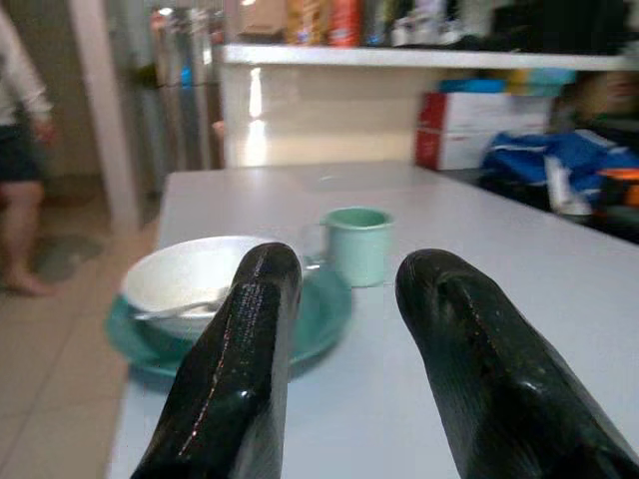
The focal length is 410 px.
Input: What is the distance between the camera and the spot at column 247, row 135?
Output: Around 1.063 meters.
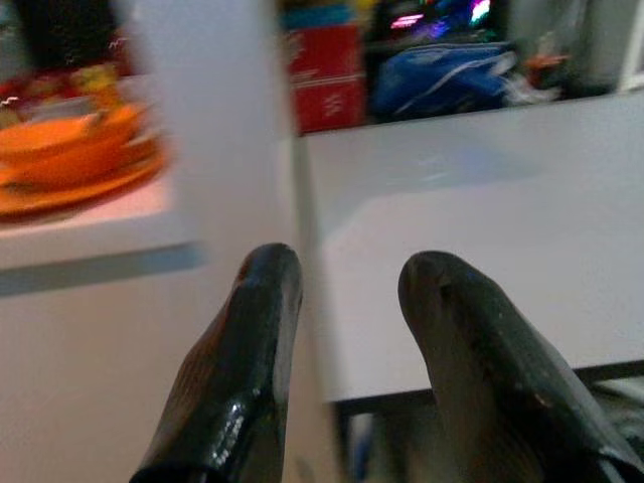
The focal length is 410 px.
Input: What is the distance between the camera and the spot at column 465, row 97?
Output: Around 0.909 meters.
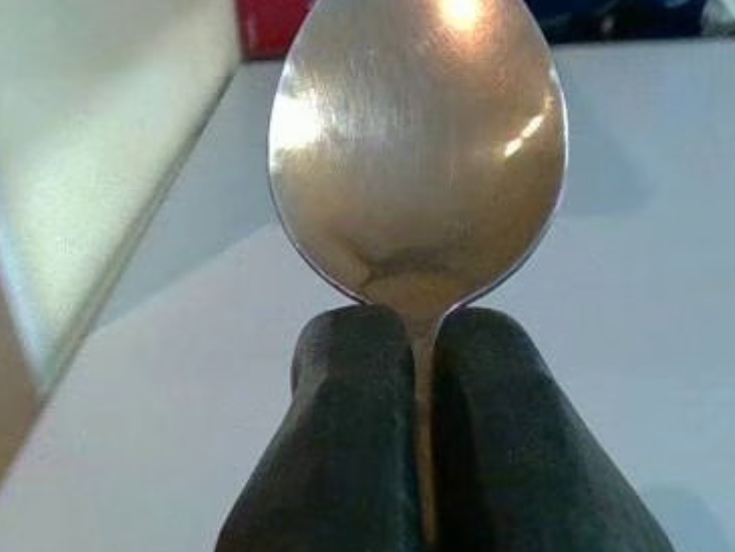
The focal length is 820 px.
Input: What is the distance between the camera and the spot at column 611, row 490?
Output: Around 0.067 meters.
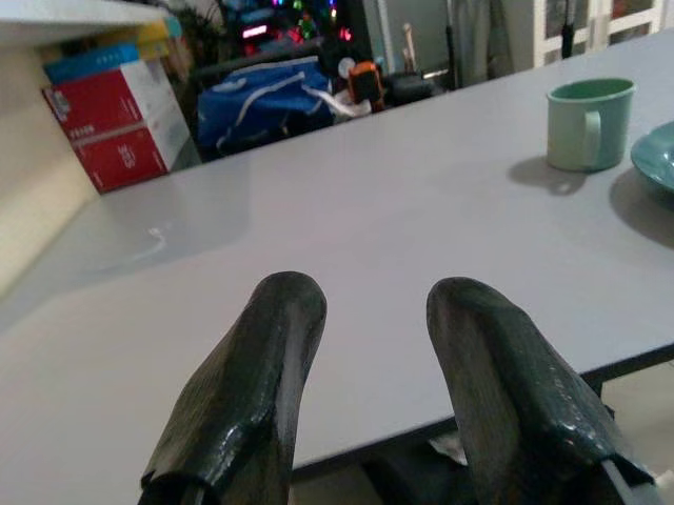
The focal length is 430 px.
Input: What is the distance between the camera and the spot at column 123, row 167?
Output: Around 0.816 meters.
